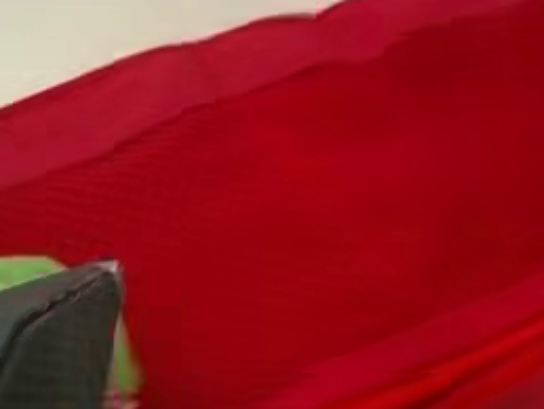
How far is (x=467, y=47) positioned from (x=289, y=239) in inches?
4.07

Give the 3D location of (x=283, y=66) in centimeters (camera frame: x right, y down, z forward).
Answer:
(0.4, -4.3, 25.8)

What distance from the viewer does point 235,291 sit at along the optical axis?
0.642 ft

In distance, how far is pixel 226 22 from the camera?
0.281 meters

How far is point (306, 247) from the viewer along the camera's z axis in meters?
0.206

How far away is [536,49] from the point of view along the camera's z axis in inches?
10.57

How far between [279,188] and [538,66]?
10.1 cm

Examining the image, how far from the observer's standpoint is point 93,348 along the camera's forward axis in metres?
0.095

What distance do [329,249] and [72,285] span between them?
12.1 centimetres

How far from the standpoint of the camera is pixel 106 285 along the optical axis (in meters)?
0.100

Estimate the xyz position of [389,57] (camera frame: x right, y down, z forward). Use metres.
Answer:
(0.038, -0.046, 0.263)

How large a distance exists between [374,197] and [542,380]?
6.5cm

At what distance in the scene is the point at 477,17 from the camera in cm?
28.1

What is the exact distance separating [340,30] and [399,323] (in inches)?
4.74

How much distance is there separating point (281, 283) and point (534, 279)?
0.202 ft

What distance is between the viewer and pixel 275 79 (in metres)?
0.254

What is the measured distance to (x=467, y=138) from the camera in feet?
0.772

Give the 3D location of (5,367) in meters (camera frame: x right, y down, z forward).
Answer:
(-0.023, 0.014, 0.072)
